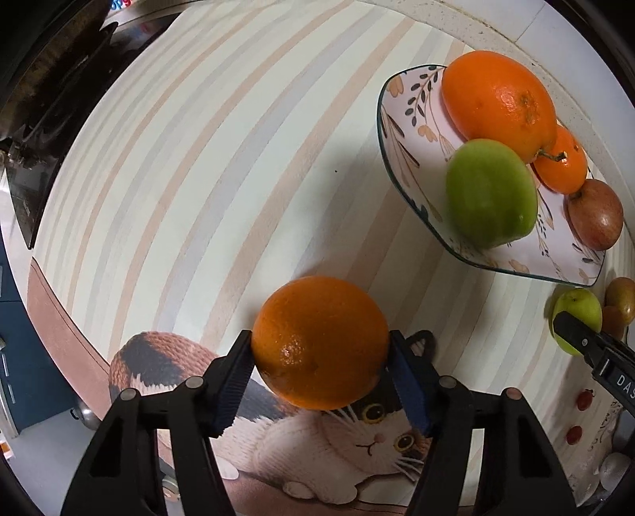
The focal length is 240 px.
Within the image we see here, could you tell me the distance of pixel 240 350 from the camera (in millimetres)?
95

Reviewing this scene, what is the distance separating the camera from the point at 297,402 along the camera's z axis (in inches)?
3.86

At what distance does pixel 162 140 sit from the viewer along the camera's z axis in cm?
14.6

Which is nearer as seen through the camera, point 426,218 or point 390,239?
point 426,218

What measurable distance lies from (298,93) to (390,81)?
69 millimetres

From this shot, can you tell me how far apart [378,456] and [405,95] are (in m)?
0.25

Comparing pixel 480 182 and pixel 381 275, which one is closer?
pixel 480 182

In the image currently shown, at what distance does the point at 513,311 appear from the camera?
137 millimetres

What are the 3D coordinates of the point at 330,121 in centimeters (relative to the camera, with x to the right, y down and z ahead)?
(0.8, -10.1, 14.5)

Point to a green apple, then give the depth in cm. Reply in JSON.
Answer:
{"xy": [490, 192], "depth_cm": 8.9}

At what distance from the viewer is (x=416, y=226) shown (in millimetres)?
141

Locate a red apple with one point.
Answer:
[595,214]

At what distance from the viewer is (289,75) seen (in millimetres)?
148

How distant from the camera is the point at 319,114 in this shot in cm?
14.5

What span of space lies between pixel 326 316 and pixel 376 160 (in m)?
0.11

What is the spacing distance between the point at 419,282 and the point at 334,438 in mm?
116

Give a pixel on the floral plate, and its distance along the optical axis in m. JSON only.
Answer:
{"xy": [401, 118], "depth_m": 0.128}

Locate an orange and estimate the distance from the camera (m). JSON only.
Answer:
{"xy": [320, 341], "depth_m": 0.091}

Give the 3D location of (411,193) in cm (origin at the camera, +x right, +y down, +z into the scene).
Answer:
(4.8, -3.9, 11.5)

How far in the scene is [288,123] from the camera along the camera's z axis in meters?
0.14

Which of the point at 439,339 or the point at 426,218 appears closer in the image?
the point at 426,218

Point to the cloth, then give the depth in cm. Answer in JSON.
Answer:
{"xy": [199, 158], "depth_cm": 14.4}
